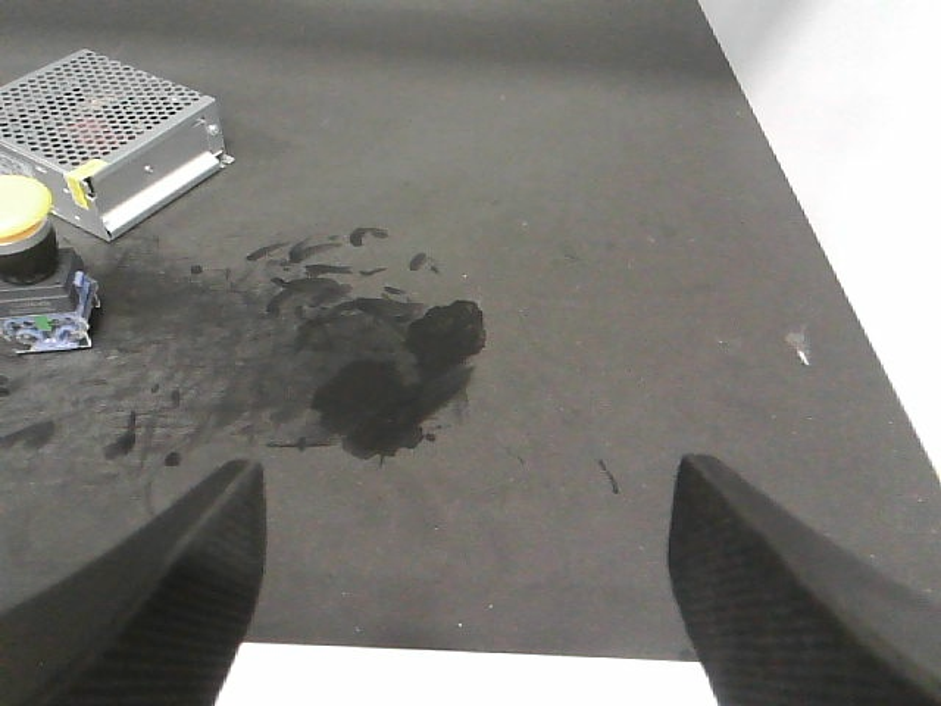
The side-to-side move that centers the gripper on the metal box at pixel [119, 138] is 0.189 m to the left.
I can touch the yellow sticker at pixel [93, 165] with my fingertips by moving 0.192 m to the left, 0.014 m up and 0.285 m forward.
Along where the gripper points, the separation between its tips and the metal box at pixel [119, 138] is 0.312 m.
